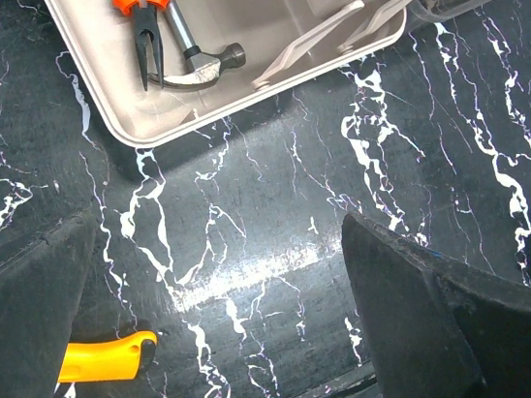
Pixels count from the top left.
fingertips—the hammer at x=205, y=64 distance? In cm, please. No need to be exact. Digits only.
22
